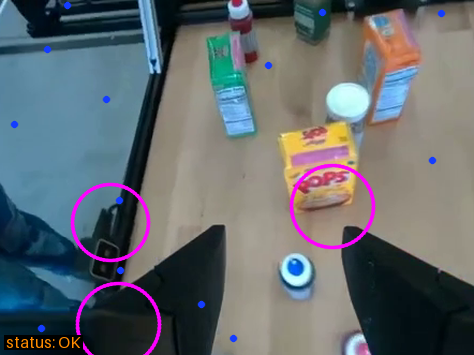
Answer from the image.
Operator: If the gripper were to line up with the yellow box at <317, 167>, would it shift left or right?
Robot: right
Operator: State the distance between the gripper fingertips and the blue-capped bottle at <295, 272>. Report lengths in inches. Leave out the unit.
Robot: 8.3
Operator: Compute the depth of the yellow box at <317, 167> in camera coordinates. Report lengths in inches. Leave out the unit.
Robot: 13.4
